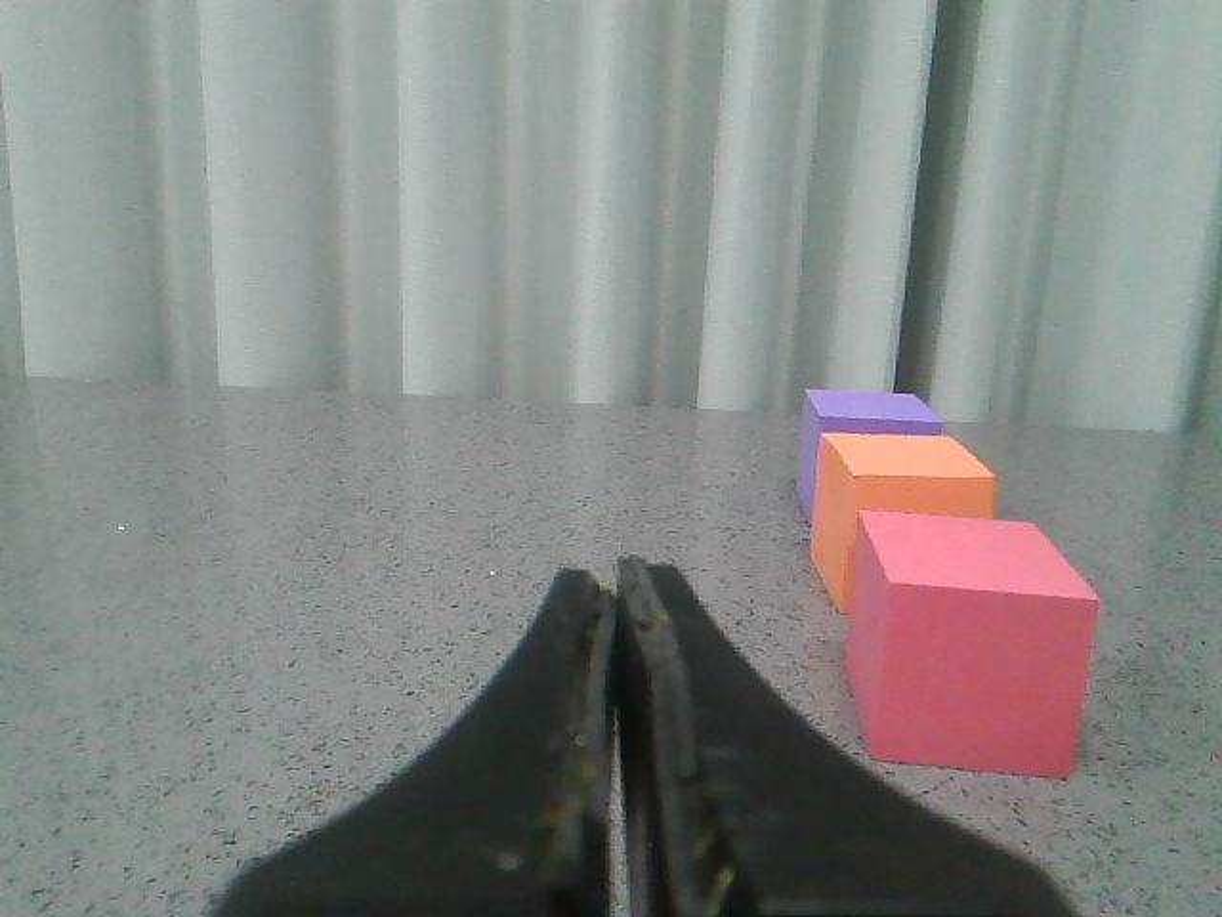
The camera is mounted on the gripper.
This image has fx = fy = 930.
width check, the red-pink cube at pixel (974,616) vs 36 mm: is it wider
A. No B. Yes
B.
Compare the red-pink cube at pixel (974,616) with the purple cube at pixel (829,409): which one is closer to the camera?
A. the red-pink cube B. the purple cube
A.
